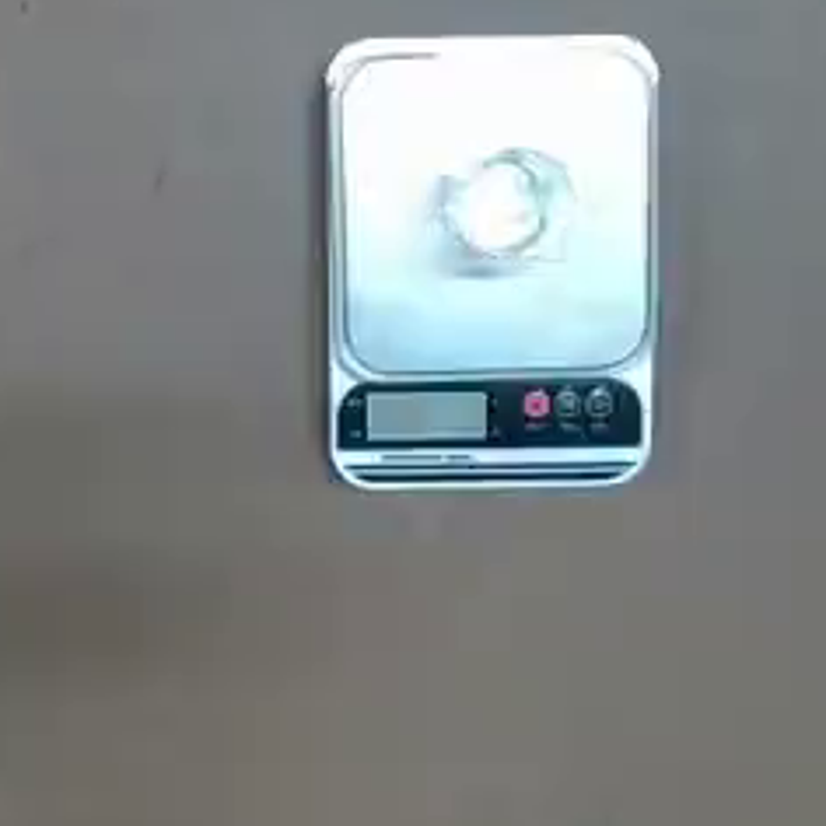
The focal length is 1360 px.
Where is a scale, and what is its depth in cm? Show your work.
Location: (491, 232)
Edge pixels: (491, 40), (491, 488)
Apparent size = 488 - 40 = 448 px
Real size ≈ 20.2 cm
Distance = focal length · real size / apparent size = 1360 · 20.2 / 448 = 61.3 cm
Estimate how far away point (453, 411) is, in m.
0.623
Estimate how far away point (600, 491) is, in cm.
64.5
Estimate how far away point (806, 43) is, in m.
0.616
